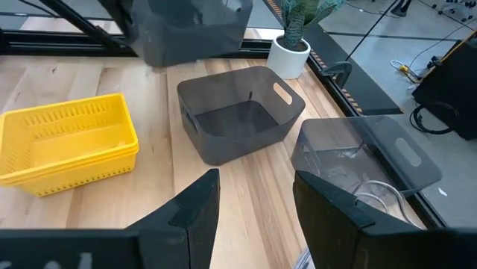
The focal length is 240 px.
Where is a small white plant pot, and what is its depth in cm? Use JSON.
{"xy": [285, 62], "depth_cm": 57.5}
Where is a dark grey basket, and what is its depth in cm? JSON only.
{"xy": [239, 118], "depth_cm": 49.1}
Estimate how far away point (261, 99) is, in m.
0.520
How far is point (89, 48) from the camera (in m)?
0.535
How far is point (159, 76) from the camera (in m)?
0.534
